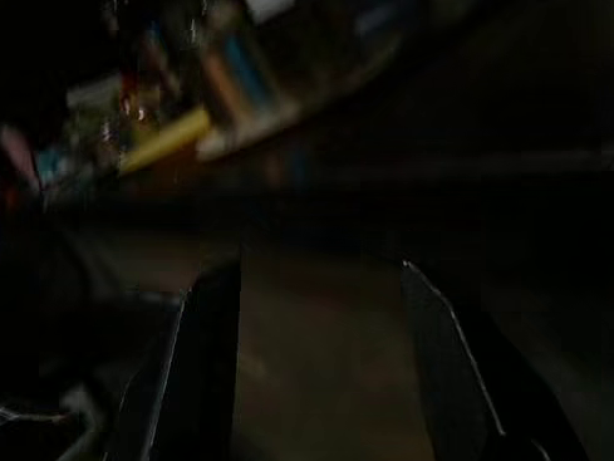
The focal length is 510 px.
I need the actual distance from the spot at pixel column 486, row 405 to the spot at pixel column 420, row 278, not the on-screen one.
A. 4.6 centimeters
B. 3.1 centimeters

B

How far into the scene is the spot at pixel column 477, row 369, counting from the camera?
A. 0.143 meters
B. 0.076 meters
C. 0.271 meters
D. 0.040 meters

B

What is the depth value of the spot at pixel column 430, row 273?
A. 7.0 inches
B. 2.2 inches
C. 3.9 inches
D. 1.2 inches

C

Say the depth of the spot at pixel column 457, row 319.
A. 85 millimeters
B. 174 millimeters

A

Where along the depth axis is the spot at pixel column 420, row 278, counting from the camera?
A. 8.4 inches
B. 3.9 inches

B

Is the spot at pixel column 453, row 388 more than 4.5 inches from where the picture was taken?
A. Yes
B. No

B

